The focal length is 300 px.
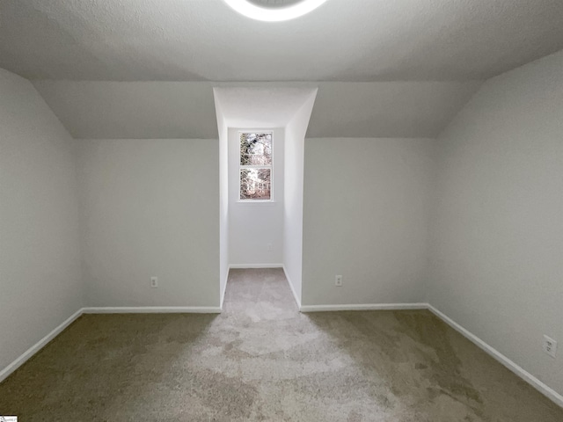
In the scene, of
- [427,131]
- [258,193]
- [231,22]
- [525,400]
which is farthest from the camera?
[258,193]

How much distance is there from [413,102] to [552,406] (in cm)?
243

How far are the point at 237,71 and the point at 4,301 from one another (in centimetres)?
236

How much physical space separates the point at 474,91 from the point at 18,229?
387 centimetres

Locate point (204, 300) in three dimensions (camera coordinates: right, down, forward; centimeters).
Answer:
(-82, 95, 315)

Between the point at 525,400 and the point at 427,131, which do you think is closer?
the point at 525,400

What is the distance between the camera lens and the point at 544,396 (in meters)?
1.95

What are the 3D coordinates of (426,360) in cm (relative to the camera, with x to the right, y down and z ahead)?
(114, 117, 233)

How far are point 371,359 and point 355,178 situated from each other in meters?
1.71

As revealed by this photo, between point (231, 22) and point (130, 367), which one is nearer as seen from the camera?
point (231, 22)

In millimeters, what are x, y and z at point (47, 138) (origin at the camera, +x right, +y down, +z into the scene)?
(-2029, -630, 2566)

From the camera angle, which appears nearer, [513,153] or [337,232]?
[513,153]

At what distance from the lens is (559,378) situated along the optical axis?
6.27 ft

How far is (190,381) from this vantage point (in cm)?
206

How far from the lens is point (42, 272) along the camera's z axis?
8.14 ft

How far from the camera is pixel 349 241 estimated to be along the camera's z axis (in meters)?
3.19

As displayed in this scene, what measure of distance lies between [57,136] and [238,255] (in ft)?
9.43

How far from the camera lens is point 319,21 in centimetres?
154

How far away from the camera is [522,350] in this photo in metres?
2.17

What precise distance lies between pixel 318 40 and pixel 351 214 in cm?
185

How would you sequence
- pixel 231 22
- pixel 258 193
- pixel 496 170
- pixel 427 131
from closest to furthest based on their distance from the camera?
pixel 231 22
pixel 496 170
pixel 427 131
pixel 258 193

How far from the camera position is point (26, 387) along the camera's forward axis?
6.50ft

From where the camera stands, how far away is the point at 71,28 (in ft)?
5.24
